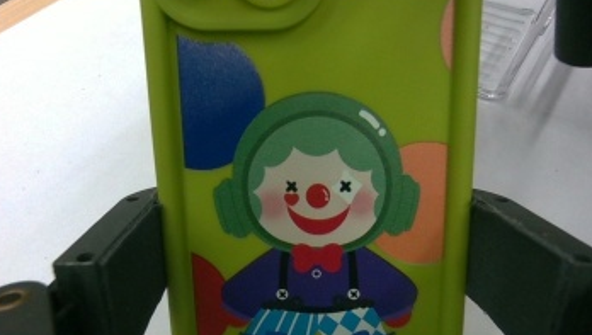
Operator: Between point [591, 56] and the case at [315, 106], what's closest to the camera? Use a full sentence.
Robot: Of the two, point [591, 56] and the case at [315, 106], the one nearest the camera is the case at [315, 106].
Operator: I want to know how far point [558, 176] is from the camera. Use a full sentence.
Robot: The depth of point [558, 176] is 19.7 centimetres.
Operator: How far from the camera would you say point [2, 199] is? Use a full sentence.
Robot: The camera is separated from point [2, 199] by 20.6 centimetres.
